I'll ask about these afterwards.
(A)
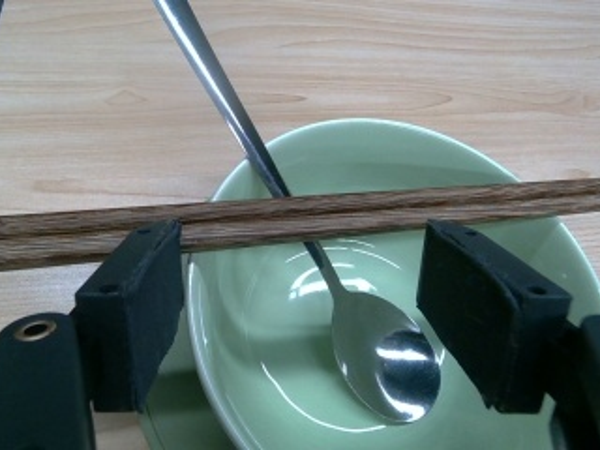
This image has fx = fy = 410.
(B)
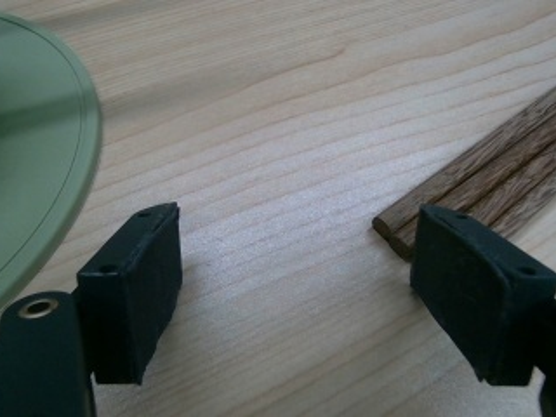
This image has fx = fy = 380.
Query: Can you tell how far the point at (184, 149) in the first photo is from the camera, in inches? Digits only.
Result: 8.2
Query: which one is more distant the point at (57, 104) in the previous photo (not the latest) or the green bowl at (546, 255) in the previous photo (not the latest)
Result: point at (57, 104) in the previous photo (not the latest)
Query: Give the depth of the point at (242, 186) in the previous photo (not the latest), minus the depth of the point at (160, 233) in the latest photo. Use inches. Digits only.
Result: 1.9
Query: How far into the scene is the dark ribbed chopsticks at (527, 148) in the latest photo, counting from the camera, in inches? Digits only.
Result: 5.1
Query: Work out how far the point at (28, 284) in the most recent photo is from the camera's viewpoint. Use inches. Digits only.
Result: 3.9
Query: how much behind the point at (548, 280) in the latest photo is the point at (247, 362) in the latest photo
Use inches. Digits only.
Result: 1.2
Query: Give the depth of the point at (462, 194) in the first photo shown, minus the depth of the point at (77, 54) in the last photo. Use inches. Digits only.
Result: -1.4
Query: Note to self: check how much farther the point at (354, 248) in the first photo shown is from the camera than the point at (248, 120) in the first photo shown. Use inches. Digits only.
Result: 2.3
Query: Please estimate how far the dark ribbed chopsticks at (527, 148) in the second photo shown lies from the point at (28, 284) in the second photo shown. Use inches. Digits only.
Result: 6.3
